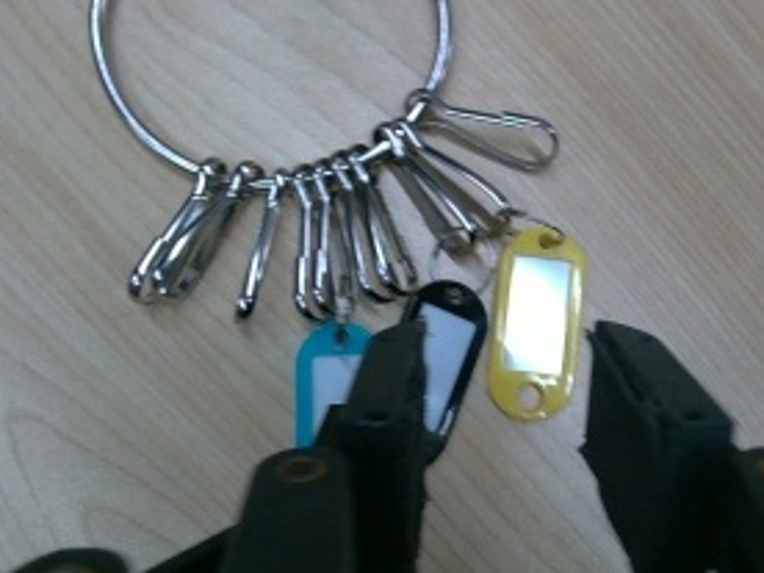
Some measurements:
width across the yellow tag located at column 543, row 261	2 centimeters
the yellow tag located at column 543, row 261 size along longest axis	5 centimeters
